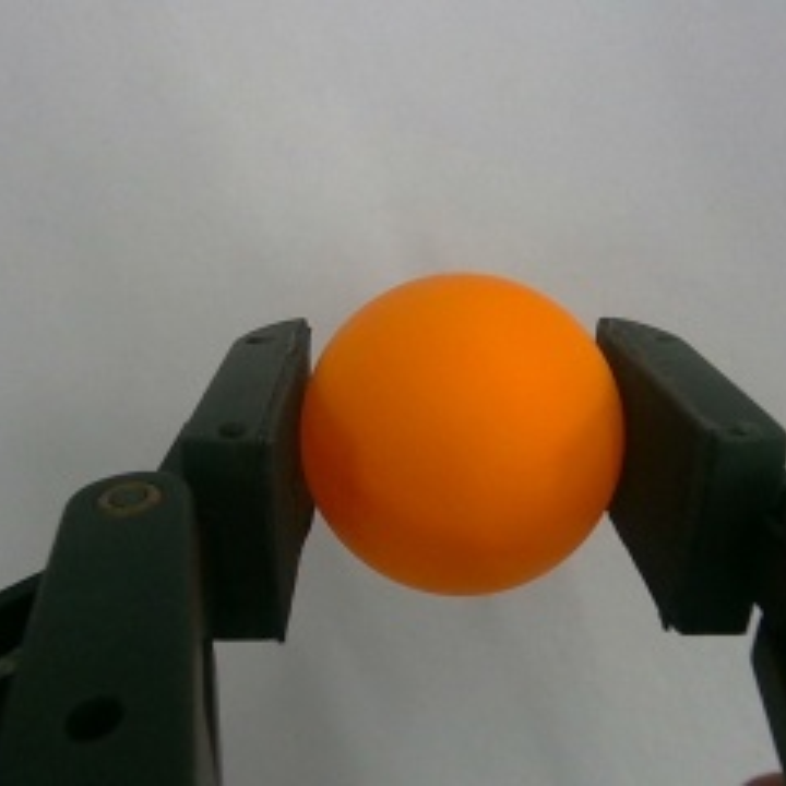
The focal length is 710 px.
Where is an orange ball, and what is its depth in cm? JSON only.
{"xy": [463, 424], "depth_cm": 8.6}
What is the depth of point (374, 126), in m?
0.150
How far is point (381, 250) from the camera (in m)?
0.151
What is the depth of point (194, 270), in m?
0.150
